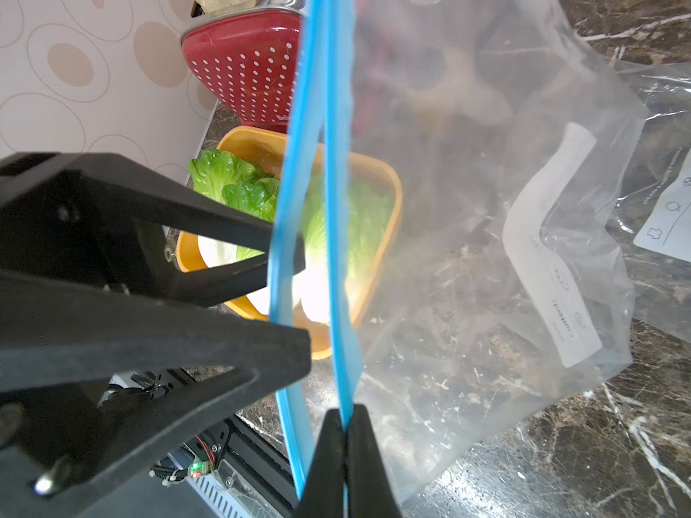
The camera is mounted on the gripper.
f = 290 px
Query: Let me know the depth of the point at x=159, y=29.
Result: 576 mm.
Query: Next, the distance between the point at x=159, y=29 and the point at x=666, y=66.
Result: 803 mm.
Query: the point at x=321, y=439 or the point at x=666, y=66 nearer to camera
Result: The point at x=321, y=439.
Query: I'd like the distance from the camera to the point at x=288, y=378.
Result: 87 mm.
